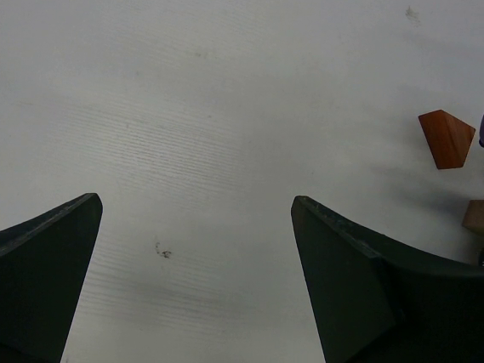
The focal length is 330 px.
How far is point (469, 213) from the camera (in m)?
0.335
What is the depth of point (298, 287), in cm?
30.5
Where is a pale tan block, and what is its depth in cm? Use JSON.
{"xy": [475, 216], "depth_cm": 33.1}
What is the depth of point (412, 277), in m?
0.063
